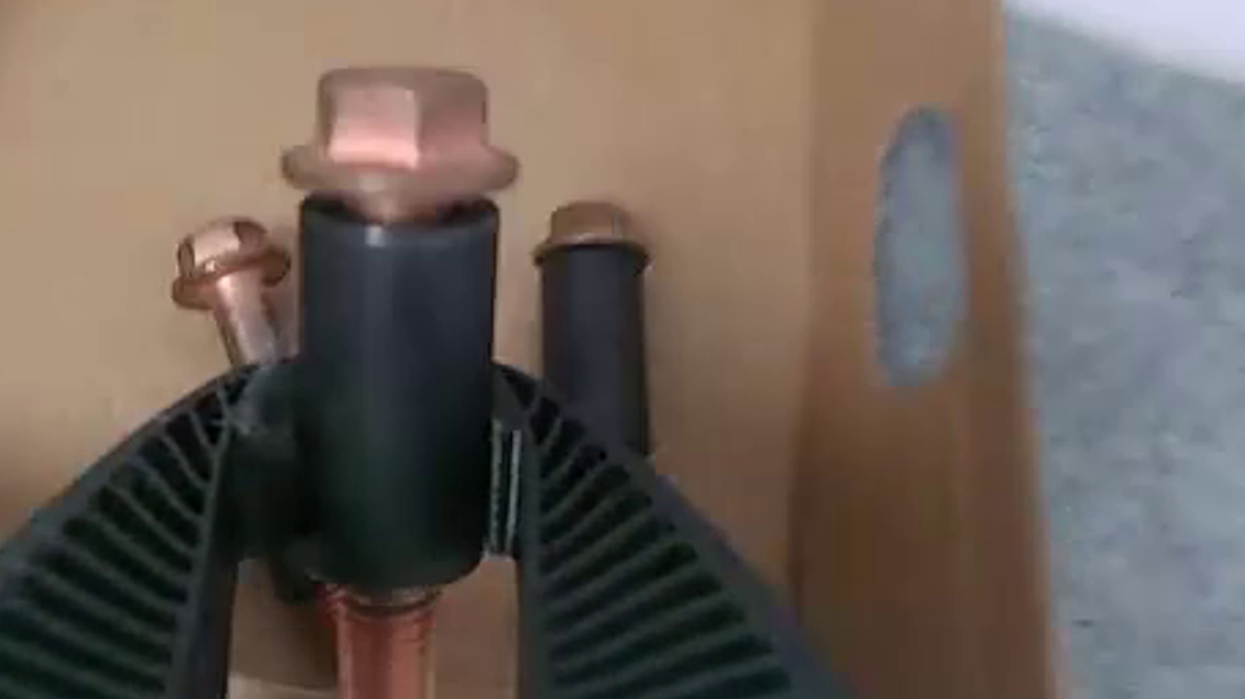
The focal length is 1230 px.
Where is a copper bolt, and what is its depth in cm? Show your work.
Location: (231, 259)
Endpoints: (225, 351), (234, 217)
Apparent span = sqrt((234 - 225)**2 + (351 - 217)**2) = 134 px
Real span ~ 2.3 cm
Distance from the camera = focal length * real span / apparent span = 1230 * 2.3 / 134 = 21.1 cm
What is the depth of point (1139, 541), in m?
0.22
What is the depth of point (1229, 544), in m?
0.23
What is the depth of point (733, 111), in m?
0.26
